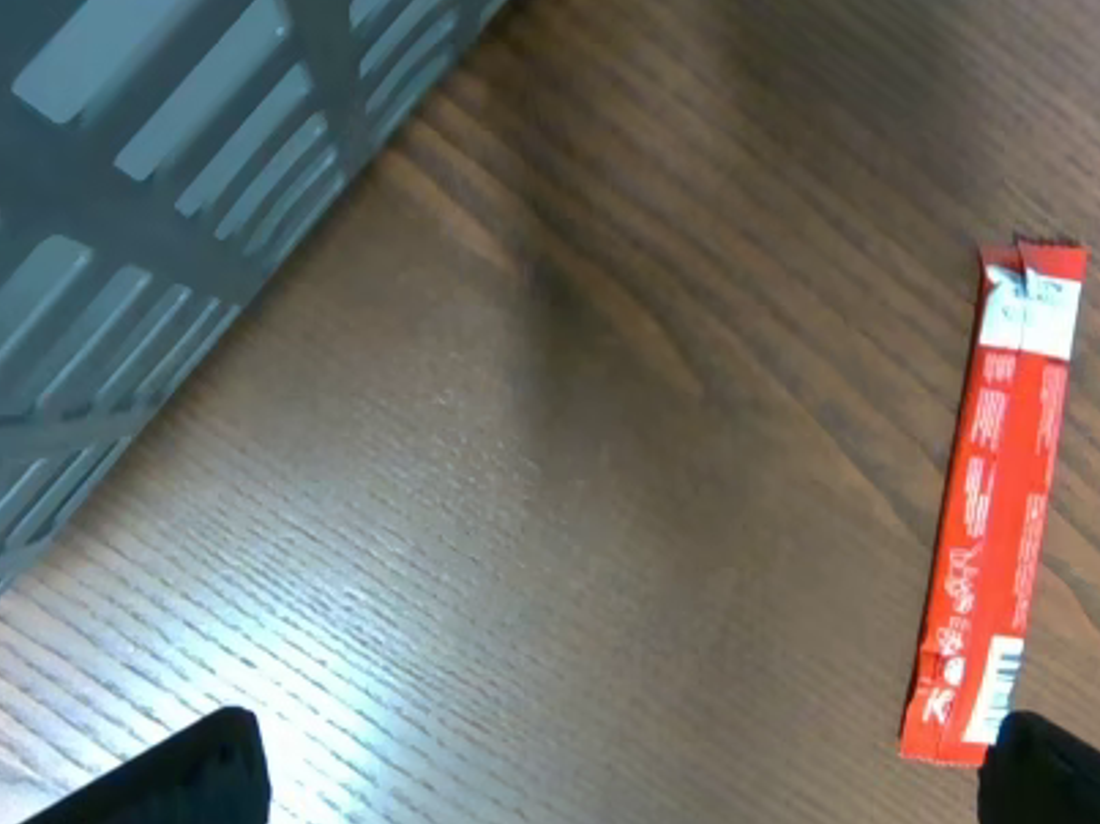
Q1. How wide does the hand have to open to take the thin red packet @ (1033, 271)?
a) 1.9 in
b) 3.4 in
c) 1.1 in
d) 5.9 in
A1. c)

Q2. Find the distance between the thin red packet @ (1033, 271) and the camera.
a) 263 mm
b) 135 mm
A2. a)

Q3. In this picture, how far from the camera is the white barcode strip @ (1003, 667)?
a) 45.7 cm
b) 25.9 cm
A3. b)

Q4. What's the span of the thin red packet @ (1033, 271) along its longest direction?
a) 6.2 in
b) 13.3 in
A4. a)

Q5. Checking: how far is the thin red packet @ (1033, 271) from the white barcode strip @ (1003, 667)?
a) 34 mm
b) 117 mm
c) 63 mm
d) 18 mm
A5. b)

